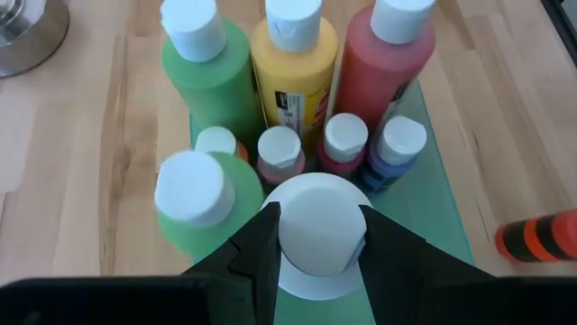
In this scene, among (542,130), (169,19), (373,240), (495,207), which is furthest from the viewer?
(542,130)

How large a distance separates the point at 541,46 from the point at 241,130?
0.353 metres

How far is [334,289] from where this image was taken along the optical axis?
11.0 centimetres

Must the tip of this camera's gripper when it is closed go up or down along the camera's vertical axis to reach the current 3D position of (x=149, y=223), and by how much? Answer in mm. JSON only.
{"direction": "down", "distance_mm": 34}

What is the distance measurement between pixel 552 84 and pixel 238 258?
0.390 meters

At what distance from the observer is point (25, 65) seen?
1.050ft

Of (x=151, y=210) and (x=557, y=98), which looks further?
(x=557, y=98)

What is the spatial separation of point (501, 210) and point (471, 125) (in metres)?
0.087

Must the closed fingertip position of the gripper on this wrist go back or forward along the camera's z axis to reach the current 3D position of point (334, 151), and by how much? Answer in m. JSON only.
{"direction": "forward", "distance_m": 0.075}

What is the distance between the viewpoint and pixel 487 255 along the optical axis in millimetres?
250

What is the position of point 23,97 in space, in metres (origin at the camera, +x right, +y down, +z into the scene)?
(-0.291, -0.073, 0.315)

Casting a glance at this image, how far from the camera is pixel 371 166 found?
0.210 meters

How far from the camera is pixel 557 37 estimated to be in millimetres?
326

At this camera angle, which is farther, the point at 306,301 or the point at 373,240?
the point at 306,301

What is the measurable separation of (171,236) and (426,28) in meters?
0.167

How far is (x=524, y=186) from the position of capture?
0.270m

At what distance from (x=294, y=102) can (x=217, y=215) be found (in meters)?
0.091

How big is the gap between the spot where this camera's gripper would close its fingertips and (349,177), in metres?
0.121

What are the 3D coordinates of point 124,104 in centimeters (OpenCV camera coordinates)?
(-17.7, -6.5, 30.9)

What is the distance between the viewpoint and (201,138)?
7.22 inches

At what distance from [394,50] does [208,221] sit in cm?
12.7

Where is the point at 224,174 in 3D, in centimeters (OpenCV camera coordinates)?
(-2.5, 0.4, 10.9)

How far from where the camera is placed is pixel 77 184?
28.0 cm

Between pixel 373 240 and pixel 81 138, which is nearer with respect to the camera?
pixel 373 240

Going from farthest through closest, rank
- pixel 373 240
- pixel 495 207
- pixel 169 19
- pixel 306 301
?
1. pixel 495 207
2. pixel 306 301
3. pixel 169 19
4. pixel 373 240

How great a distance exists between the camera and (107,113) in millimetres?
306

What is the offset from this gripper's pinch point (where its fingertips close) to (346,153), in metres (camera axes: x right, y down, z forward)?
(0.025, -0.026, 0.073)
